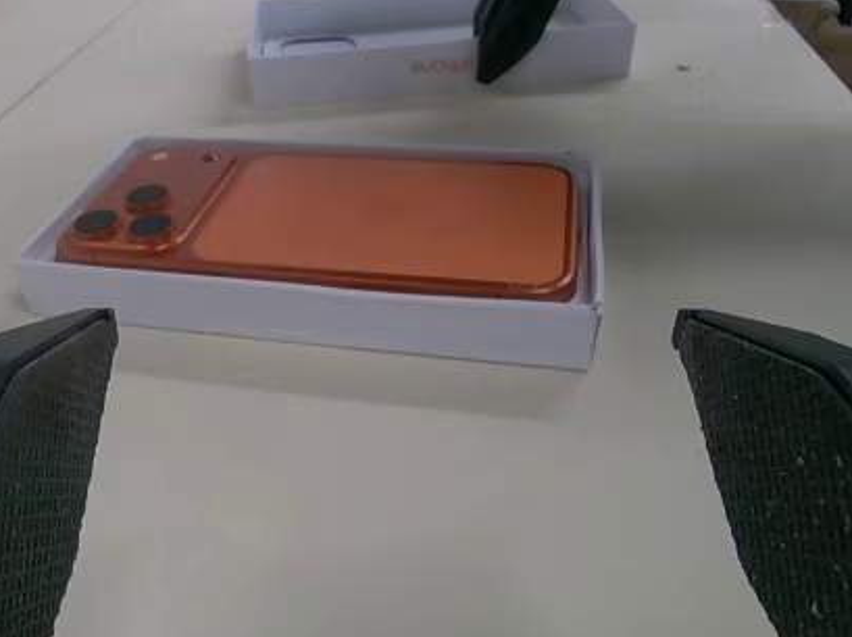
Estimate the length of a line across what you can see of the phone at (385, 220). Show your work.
Physical size ≈ 15.6 cm
Opposite edges: (91, 201), (579, 234)
Size in pixels = √((579 − 91)² + (234 − 201)²) = 489 px
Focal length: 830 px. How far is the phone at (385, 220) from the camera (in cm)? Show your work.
Depth = focal length × physical size / size in pixels = 830 × 15.6 / 489 = 26.5 cm
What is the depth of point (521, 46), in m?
0.365
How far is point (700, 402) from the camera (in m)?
0.097
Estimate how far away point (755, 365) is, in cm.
8.5
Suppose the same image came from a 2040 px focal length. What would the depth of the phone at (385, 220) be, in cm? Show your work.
Depth = focal length × physical size / size in pixels = 2040 × 15.6 / 489 = 65.1 cm
